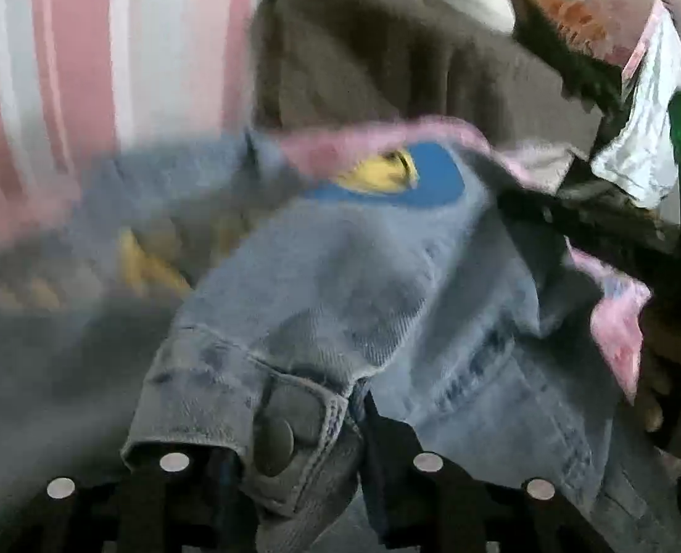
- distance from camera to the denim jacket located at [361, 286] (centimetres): 12
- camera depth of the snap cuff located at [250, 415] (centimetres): 9
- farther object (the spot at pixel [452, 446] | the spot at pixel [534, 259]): spot at pixel [534, 259]
